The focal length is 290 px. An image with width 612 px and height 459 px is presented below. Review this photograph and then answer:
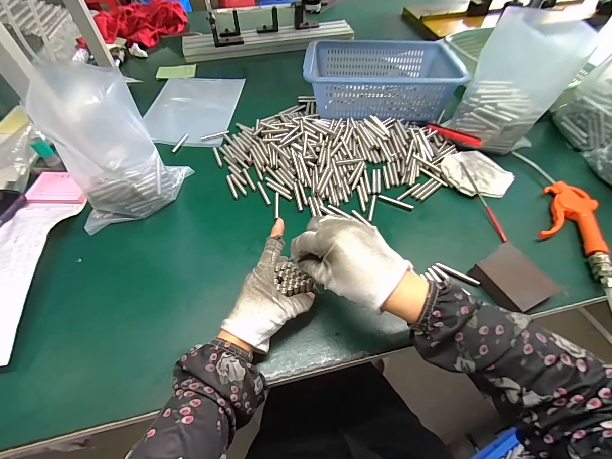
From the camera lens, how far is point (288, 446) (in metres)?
0.458

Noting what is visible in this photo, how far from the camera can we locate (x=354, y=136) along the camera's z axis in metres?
0.576

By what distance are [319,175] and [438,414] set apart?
86.7 centimetres

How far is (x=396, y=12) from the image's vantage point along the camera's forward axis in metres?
1.063

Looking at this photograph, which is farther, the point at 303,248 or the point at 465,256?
the point at 465,256

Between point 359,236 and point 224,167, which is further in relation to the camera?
point 224,167

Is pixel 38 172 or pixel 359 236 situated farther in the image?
pixel 38 172

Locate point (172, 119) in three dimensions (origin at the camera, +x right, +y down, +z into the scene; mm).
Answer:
(-296, -243, 641)

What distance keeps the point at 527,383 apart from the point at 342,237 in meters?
0.186

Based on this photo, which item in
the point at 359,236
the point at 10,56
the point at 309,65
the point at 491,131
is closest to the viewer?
the point at 359,236

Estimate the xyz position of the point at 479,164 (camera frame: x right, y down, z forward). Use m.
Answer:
(0.322, -0.121, 0.540)

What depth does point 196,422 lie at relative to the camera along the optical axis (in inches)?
9.88

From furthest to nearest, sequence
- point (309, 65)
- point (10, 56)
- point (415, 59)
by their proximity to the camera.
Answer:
point (415, 59) → point (309, 65) → point (10, 56)

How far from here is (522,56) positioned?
474 millimetres

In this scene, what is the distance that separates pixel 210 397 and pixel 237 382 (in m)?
0.027

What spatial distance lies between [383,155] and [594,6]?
1.140 metres

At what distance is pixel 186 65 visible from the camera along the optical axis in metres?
0.807

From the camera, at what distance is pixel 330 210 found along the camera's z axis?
0.470 m

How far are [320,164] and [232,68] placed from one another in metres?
0.558

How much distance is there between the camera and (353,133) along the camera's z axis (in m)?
0.578

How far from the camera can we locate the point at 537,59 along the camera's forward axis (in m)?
0.456

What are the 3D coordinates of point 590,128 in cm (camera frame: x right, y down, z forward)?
(53.2, -18.9, 54.5)

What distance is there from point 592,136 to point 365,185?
1.474 ft
